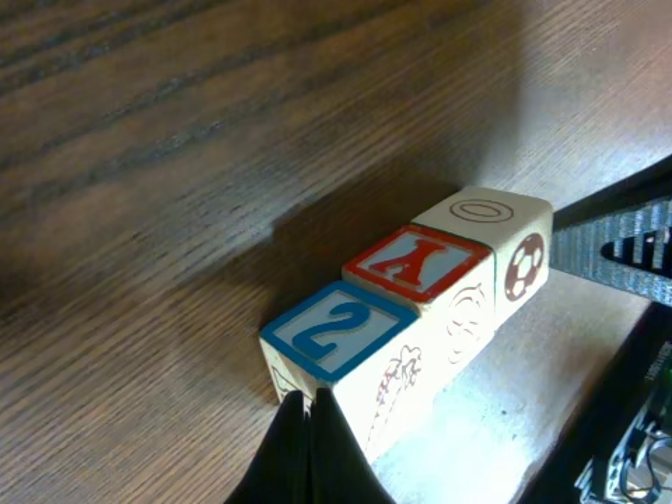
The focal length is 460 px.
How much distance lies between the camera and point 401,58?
0.12m

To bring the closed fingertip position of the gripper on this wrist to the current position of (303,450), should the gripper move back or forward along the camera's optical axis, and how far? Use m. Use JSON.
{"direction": "back", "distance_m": 0.019}

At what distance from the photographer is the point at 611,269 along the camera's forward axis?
0.472ft

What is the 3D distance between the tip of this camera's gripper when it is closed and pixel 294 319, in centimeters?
2.7

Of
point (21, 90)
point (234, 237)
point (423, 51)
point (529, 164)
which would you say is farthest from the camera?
point (529, 164)

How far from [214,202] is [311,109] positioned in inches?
1.28

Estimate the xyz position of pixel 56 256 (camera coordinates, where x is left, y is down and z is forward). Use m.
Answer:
(0.050, 0.001, 0.079)

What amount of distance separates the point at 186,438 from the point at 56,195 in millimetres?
66

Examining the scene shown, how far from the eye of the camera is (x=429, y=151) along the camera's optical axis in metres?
0.14

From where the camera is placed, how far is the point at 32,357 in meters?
0.08

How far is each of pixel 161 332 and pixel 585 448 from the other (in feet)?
1.17

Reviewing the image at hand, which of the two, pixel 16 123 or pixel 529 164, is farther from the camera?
pixel 529 164

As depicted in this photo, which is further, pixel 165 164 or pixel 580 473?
pixel 580 473

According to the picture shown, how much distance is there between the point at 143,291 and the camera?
9.2cm

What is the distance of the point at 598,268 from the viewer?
0.14 meters

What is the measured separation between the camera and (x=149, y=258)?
91mm

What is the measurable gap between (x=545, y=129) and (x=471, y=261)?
0.10 m

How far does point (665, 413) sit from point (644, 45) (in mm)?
289

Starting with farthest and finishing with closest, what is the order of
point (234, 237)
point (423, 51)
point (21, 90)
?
point (423, 51), point (234, 237), point (21, 90)

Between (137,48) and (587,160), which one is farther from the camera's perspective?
(587,160)

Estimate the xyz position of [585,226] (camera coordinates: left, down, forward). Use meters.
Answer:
(-0.075, -0.008, 0.140)

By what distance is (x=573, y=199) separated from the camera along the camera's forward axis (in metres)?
0.23

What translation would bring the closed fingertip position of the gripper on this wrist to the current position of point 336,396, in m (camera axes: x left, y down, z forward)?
(-0.006, -0.003, 0.001)

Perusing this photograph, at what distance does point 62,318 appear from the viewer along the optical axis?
8.2cm

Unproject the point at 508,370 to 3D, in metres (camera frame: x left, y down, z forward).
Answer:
(-0.087, 0.060, 0.232)

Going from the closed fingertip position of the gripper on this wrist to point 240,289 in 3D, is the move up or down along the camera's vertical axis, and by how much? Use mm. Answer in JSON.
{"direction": "up", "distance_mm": 25}

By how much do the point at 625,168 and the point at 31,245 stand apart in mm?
287
